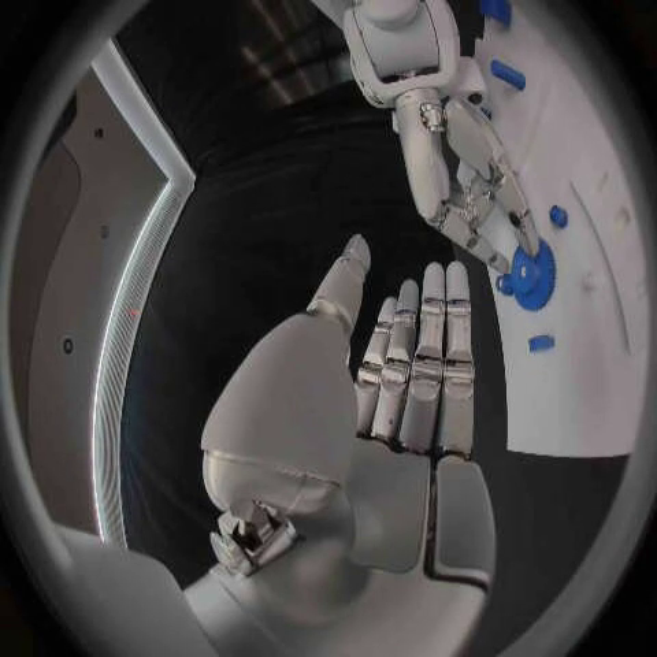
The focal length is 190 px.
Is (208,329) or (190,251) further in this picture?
(190,251)

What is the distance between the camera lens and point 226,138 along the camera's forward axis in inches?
40.81

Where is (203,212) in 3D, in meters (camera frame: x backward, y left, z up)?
(-1.040, 0.901, 0.645)

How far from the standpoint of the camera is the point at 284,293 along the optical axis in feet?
2.301

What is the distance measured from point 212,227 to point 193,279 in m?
0.296

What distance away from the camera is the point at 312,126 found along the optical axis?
1.046m

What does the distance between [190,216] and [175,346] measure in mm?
860

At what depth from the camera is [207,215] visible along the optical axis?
1.015 metres

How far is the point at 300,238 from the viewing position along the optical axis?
0.768m

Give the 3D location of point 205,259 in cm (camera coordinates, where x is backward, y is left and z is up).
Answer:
(-87.5, 69.5, 30.3)

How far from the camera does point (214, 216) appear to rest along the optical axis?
983mm

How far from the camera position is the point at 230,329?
2.308 ft

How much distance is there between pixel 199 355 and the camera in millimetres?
697

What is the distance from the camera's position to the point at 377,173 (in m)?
0.829

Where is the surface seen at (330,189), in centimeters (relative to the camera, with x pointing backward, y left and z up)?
(-83.7, 0.7, 54.9)

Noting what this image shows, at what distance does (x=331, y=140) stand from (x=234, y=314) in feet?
3.497

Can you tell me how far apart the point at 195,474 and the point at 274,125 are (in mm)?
1717

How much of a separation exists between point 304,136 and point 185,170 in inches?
40.33

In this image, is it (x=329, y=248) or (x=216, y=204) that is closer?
(x=329, y=248)

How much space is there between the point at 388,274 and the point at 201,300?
85.3cm
